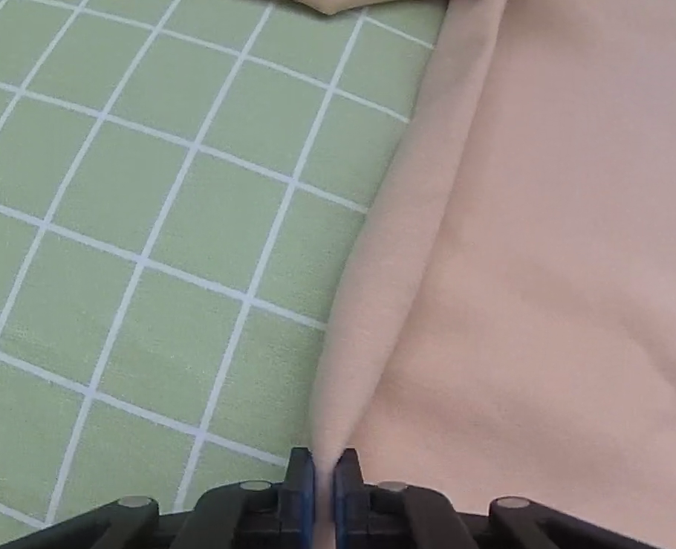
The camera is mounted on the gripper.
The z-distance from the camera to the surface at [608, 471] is 0.191 meters.
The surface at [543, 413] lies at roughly 0.191 meters from the camera.
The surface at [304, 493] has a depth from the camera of 0.104 meters.
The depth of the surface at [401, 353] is 0.179 meters.
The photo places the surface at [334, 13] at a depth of 0.222 meters.
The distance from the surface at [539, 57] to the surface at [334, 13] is 0.105 meters.
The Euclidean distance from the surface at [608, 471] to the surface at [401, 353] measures 0.101 meters.
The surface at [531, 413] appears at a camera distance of 0.189 meters.
